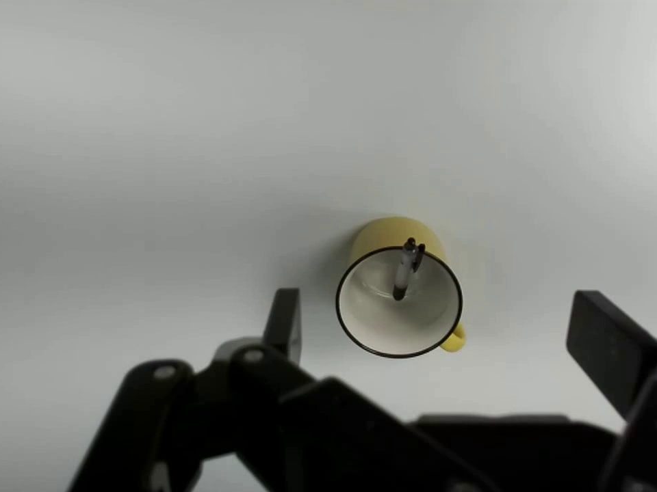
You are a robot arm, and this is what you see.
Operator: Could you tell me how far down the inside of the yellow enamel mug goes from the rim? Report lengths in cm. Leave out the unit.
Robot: 7.9
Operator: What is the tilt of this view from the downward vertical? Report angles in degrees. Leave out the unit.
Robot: 24
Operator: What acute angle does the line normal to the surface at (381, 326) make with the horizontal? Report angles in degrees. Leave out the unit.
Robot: 5
